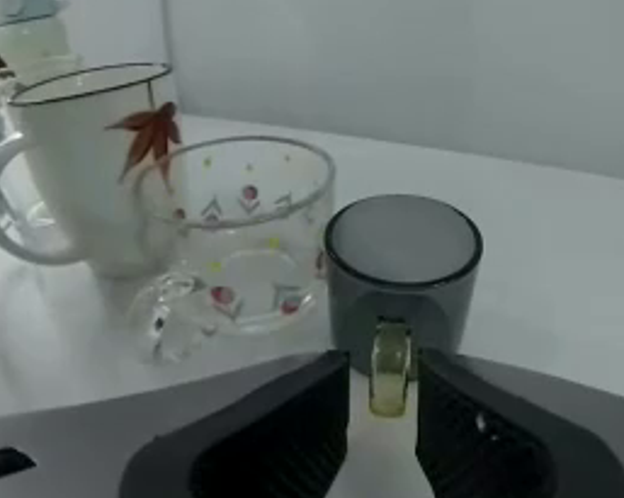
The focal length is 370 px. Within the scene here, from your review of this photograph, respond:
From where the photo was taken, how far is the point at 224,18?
43.6cm

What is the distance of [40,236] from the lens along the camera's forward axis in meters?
0.216

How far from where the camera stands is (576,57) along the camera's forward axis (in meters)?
0.305

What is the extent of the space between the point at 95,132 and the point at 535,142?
1.439ft

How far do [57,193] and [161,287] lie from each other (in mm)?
65

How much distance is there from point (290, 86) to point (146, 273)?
35.4 cm

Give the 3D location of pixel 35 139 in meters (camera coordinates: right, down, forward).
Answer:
(-0.113, -0.039, 0.130)

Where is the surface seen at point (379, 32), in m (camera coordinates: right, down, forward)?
(0.075, -0.252, 0.375)

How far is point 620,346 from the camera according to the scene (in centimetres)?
13.0

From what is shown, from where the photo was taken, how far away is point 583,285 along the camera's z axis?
0.161 m

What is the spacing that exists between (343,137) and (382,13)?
169mm

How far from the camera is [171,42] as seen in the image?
0.486 m

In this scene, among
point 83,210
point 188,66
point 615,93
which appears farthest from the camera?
point 188,66

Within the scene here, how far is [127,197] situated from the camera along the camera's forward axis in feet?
0.517

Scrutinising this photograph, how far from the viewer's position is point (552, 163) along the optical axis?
38.3 centimetres

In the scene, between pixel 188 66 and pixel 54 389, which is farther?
pixel 188 66

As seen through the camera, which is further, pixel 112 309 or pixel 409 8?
pixel 409 8
